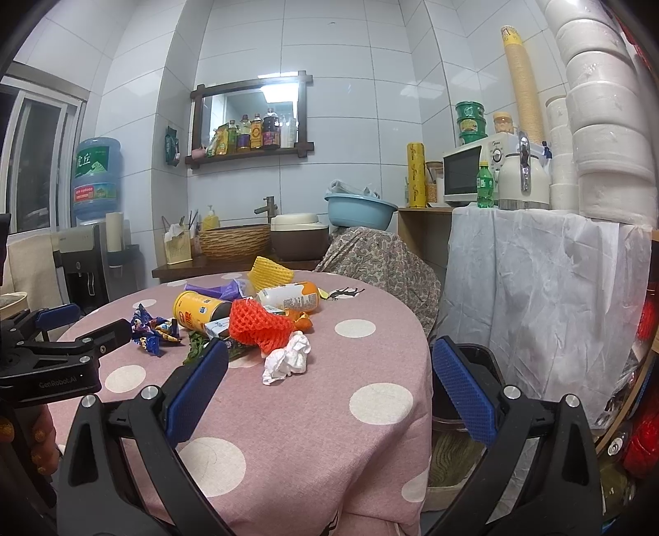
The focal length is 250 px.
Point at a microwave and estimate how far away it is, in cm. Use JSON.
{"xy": [463, 161], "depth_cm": 88.1}
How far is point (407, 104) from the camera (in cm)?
133.5
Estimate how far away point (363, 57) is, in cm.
123.9
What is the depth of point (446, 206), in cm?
109.2
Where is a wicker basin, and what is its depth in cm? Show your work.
Pixel: (246, 240)
Edges: (233, 226), (237, 259)
Span in the image = √((237 - 233)² + (259 - 226)²) = 33 px
Real span ≈ 14.2 cm
Depth = focal length × real span / span in the image = 250 × 14.2 / 33 = 107.6 cm
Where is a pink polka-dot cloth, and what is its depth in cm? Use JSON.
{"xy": [291, 453], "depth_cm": 17.6}
